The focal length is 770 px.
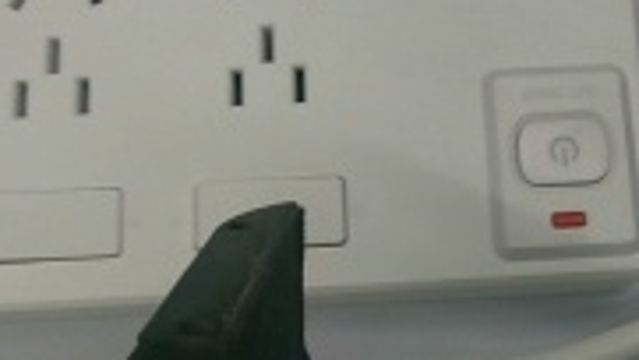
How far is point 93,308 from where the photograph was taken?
0.515ft

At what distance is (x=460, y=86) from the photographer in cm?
15.4

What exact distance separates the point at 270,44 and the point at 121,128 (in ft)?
0.113

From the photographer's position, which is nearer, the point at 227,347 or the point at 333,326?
the point at 227,347

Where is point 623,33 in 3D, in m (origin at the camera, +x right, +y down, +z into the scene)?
(0.063, -0.030, 0.152)

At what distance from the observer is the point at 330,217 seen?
151mm

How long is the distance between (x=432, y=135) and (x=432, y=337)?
4.6cm

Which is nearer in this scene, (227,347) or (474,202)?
(227,347)

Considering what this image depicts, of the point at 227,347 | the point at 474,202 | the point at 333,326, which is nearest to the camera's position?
the point at 227,347

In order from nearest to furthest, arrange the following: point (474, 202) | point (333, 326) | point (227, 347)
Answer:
point (227, 347) → point (474, 202) → point (333, 326)

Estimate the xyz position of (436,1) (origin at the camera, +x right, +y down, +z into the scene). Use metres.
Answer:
(0.025, -0.037, 0.159)

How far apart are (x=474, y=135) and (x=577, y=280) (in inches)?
1.38

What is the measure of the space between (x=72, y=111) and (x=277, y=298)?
93 mm

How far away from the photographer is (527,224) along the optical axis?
0.144 metres

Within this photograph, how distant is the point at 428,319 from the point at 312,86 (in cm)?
5.7

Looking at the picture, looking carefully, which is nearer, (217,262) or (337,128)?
(217,262)

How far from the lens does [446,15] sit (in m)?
0.158

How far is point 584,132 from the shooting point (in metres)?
0.146

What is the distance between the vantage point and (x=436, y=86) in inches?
6.10

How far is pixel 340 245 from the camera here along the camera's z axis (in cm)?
15.0

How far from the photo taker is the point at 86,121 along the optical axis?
0.163 metres

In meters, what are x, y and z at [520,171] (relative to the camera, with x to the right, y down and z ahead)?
(0.039, -0.002, 0.147)

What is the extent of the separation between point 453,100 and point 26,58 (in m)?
0.088
